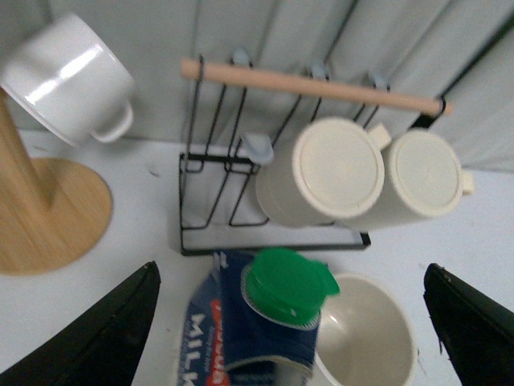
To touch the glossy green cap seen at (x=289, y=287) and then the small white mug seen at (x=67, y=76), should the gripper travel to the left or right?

left

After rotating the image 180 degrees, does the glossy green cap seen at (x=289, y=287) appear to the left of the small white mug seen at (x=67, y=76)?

yes

